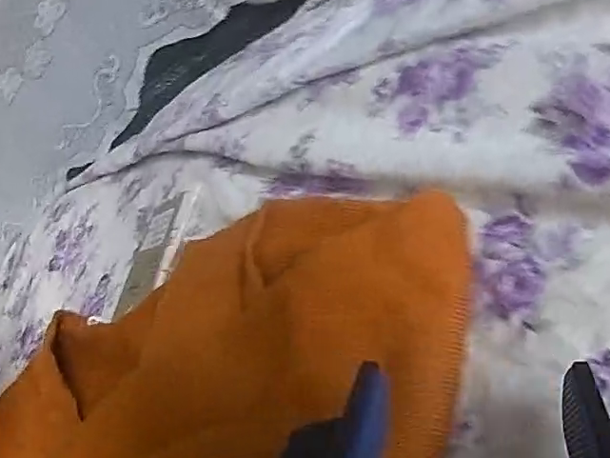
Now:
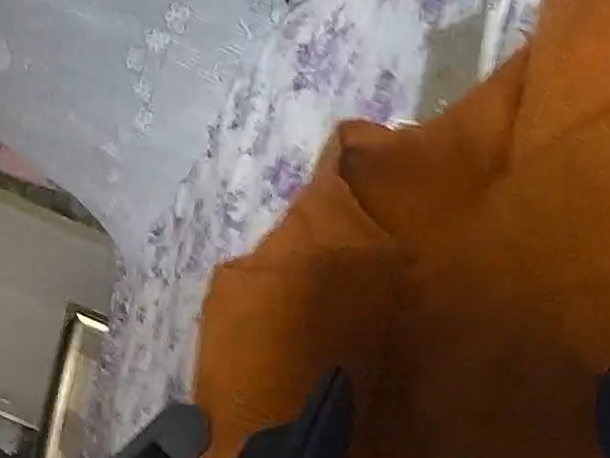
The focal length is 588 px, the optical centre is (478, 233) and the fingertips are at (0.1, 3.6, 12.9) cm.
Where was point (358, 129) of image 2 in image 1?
[69, 318]
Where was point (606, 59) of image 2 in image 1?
[194, 305]
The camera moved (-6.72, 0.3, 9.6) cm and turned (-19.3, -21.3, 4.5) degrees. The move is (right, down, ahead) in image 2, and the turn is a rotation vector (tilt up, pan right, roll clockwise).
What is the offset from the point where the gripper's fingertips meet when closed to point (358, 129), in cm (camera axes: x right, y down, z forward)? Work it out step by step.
Match in image 1: (69, 318)
Lens distortion: too large to triangulate
Estimated depth ~ 25.9 cm
Right of the camera ~ -5.4 cm
Down from the camera ~ -4.7 cm
From the fingertips = (right, down, depth) - fingertips = (-5.4, -4.7, 25.9) - (0.1, 3.6, 12.9) = (-5.5, -8.3, 13.0) cm
Between the fingers? no
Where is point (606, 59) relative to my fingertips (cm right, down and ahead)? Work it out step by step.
Match in image 1: (194, 305)
Lens distortion: too large to triangulate
Estimated depth ~ 16.1 cm
Right of the camera ~ 3.7 cm
Down from the camera ~ -5.0 cm
From the fingertips = (right, down, depth) - fingertips = (3.7, -5.0, 16.1) - (0.1, 3.6, 12.9) = (3.6, -8.6, 3.2) cm
Between the fingers? no
